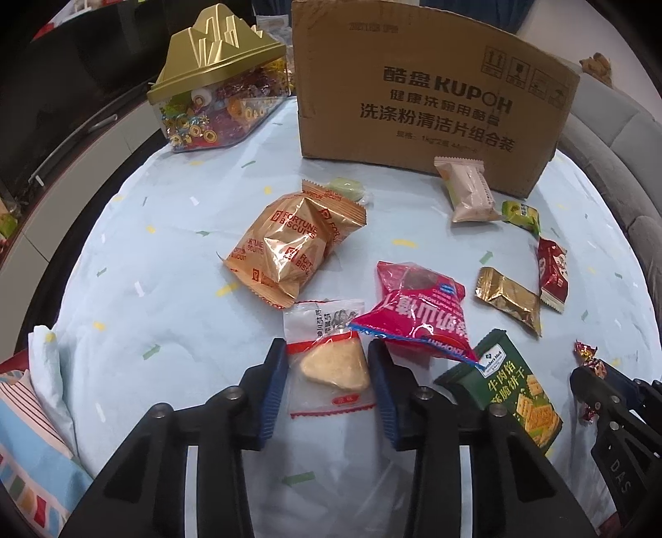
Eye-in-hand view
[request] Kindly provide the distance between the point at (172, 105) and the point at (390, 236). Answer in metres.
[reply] 0.278 metres
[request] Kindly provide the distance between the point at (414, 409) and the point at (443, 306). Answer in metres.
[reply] 0.046 metres
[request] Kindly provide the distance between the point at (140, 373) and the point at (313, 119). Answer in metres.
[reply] 0.224 metres
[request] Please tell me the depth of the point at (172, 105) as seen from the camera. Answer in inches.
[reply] 7.7 inches
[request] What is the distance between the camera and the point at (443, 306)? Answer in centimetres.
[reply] 9.9 centimetres
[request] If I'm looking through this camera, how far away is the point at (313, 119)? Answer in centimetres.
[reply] 17.9 centimetres
